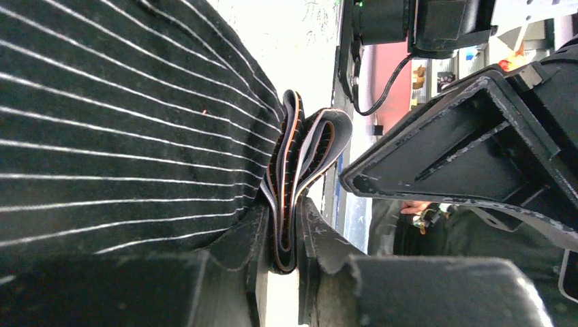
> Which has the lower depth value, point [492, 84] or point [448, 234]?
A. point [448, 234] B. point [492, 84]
B
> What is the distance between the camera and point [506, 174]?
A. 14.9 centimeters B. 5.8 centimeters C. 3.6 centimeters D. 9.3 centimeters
A
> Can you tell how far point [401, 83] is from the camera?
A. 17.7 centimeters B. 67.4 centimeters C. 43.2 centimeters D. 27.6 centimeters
B
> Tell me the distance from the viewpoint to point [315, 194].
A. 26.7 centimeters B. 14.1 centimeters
A
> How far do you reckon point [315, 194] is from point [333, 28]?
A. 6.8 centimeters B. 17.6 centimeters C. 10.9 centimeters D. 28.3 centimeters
B
